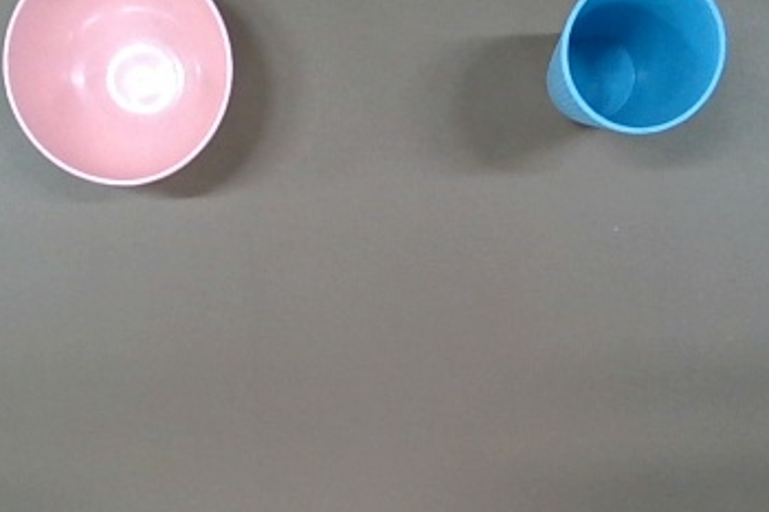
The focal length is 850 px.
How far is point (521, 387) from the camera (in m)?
0.56
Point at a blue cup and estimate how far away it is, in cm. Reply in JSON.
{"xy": [642, 49], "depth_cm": 50.7}
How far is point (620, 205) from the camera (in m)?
0.54
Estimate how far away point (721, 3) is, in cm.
52.3
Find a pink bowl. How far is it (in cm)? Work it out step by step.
Position in the image: (119, 62)
Opposite edges: (5, 64), (231, 64)
Apparent size = 231 - 5 = 226 px
Actual size ≈ 13.4 cm
Depth = focal length * actual size / apparent size = 850 * 13.4 / 226 = 50.4 cm
